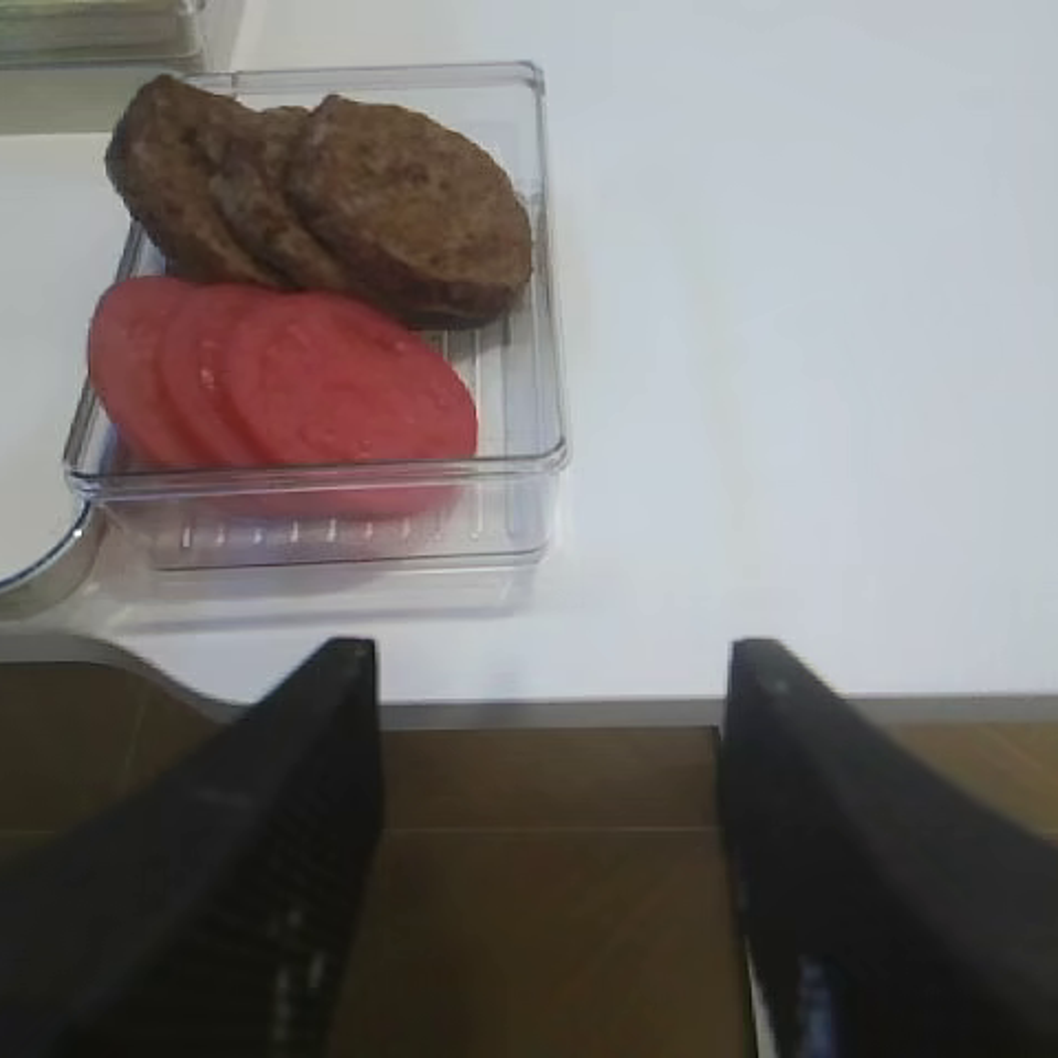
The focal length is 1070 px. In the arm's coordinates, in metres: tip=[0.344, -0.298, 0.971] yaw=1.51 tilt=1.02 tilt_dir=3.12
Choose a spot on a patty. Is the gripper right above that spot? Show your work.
Patty: pixel (413, 208)
Spot straight below the gripper: (593, 1012)
Gap right in the picture: about -0.054 m
Gap up in the picture: about 0.241 m
Picture right, in the arm's axes = (cos(yaw), sin(yaw)) = (cos(1.51), sin(1.51)) = (0.061, 0.998)
Picture up, in the arm's axes = (-sin(yaw), cos(yaw)) = (-0.998, 0.061)
Move = gap right * picture right + gap up * picture up = -0.054 * (0.061, 0.998) + 0.241 * (-0.998, 0.061) = (-0.244, -0.039) m
Target = tip + move = (0.344, -0.298) + (-0.244, -0.039) = (0.100, -0.337) m
Distance to move = sqrt((-0.244)^2 + (-0.039)^2) = 0.247 m
Lined up (within 0.02 m)? 0.247 >= 0.02, so no
